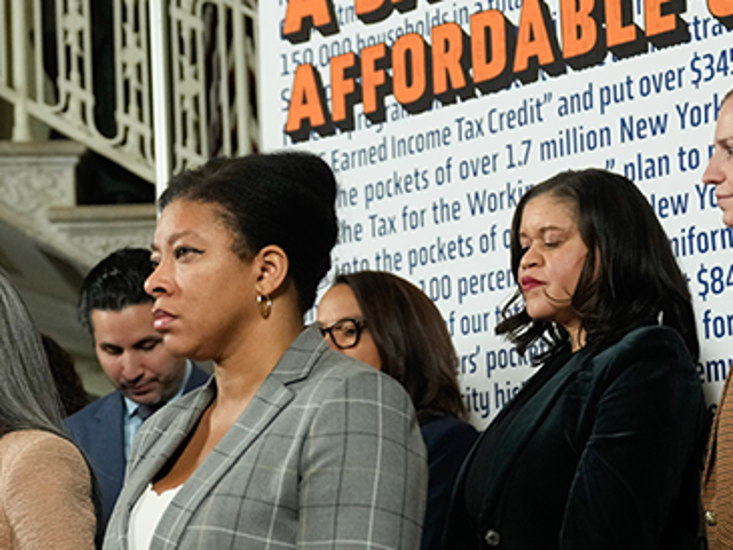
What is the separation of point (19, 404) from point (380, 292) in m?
0.71

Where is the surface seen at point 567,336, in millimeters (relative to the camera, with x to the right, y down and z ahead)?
(293, 90, 2777)

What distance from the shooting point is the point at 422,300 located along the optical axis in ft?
10.1

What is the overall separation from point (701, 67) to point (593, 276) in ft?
1.86

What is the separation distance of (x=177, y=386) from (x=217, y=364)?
4.47ft

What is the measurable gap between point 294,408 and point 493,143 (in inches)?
55.3

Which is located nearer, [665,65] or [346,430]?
[346,430]

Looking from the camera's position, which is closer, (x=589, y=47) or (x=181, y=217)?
(x=181, y=217)

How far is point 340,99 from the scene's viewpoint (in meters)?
3.69

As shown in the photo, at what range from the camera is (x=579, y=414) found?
2580 millimetres

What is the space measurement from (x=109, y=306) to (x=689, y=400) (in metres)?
1.40

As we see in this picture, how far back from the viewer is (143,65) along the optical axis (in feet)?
20.4

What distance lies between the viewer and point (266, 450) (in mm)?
2063

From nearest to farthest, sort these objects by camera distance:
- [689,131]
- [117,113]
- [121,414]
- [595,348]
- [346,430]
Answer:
[346,430] < [595,348] < [689,131] < [121,414] < [117,113]

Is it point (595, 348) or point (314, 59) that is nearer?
point (595, 348)

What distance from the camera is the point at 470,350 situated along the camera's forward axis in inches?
133

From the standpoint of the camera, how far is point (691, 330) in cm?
271

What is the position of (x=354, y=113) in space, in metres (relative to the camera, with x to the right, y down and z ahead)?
(-0.02, -0.32, 3.66)

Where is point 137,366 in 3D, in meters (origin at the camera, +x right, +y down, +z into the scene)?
(-0.44, 0.18, 3.56)

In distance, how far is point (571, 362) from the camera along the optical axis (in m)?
2.65

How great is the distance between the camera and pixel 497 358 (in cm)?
334

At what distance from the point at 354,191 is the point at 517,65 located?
446 millimetres

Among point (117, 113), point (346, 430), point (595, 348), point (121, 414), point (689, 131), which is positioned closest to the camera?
point (346, 430)
